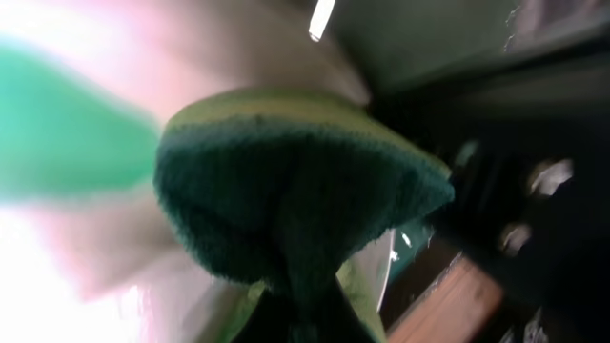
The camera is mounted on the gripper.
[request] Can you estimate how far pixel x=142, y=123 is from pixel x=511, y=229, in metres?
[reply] 0.096m
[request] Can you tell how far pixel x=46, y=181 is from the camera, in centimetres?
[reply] 6.7cm
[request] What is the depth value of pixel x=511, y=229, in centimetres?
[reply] 7.9cm
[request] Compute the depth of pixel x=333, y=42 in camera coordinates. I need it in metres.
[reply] 0.103m
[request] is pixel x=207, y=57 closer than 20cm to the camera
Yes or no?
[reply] Yes
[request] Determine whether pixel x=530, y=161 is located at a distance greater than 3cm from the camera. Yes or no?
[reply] Yes
